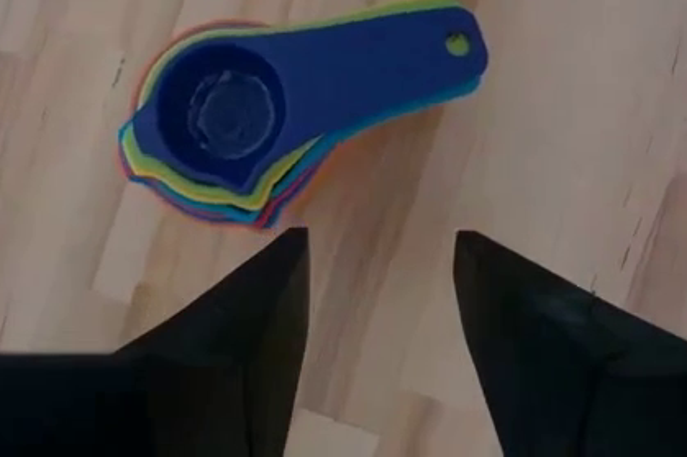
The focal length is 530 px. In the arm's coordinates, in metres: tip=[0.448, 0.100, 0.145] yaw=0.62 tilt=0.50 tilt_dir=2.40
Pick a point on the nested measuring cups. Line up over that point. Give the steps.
Nested measuring cups: at (284, 122)
Going straight down, the gripper lands at: (403, 251)
Gap right in the image ~ -0.041 m
Gap up in the image ~ 0.048 m
Image right, in the arm's axes = (cos(yaw), sin(yaw)) = (cos(0.62), sin(0.62)) = (0.814, 0.581)
Image up, in the arm's axes = (-sin(yaw), cos(yaw)) = (-0.581, 0.814)
Move = gap right * image right + gap up * image up = -0.041 * (0.814, 0.581) + 0.048 * (-0.581, 0.814) = (-0.061, 0.015) m
Goal = tip + move = (0.448, 0.100) + (-0.061, 0.015) = (0.387, 0.115) m
Distance to move = sqrt((-0.061)**2 + 0.015**2) = 0.063 m
Lined up to begin with (within 0.02 m)? 0.063 >= 0.02, so no
